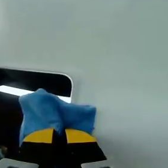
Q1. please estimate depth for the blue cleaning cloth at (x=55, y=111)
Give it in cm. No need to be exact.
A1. 12 centimeters

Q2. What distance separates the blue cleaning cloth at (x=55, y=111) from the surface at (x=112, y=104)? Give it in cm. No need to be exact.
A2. 7 centimeters

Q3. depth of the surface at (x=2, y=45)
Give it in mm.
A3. 186 millimeters

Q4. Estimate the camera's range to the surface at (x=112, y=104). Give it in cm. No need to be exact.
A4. 15 centimeters

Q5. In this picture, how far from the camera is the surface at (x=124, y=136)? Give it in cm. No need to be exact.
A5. 13 centimeters

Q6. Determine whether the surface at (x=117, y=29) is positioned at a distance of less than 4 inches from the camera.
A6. No

